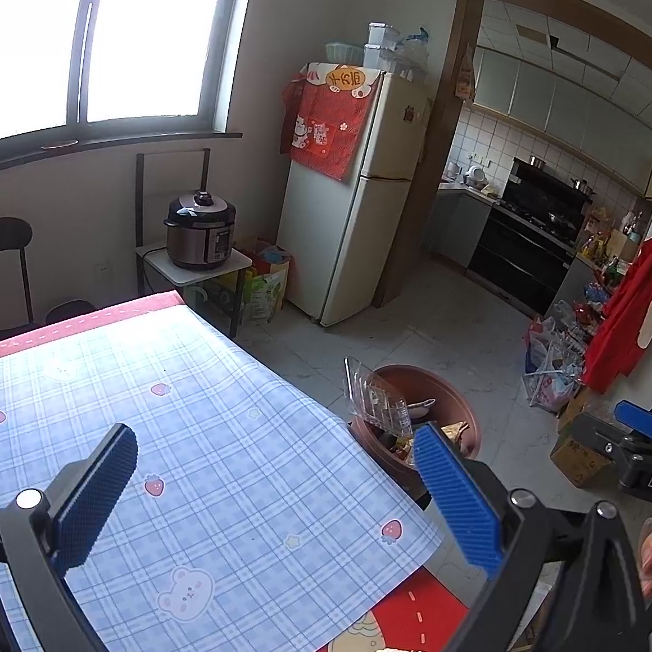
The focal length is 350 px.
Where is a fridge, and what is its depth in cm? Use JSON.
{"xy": [336, 228], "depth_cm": 162.4}
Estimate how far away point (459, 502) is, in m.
0.08
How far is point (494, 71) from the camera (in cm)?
209.3
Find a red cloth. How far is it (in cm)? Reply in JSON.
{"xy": [330, 116], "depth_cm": 138.6}
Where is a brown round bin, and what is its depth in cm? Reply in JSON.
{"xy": [417, 385], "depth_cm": 68.4}
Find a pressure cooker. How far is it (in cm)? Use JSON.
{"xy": [199, 223], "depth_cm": 123.0}
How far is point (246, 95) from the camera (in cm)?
140.6
